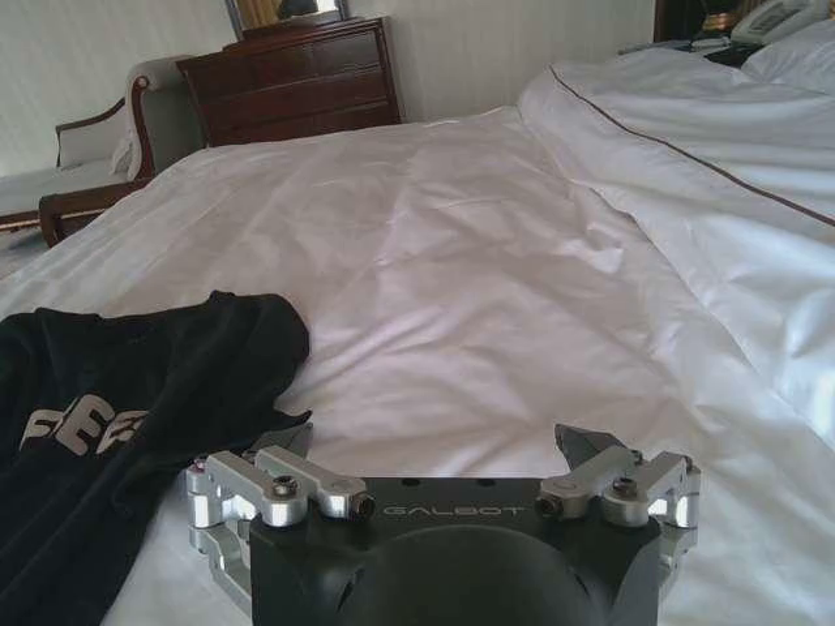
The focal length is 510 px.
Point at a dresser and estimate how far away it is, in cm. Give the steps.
Position in the image: (291, 81)
Edge pixels: (191, 96), (390, 67)
Size in pixels = √((390 - 191)² + (96 - 67)²) = 201 px
True size ≈ 113.7 cm
Depth = focal length · true size / size in pixels = 510 · 113.7 / 201 = 288.5 cm
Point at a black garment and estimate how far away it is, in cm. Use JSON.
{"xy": [88, 462], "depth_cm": 44.4}
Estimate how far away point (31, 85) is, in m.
3.31
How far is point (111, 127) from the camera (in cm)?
330.9
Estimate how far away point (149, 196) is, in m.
1.27
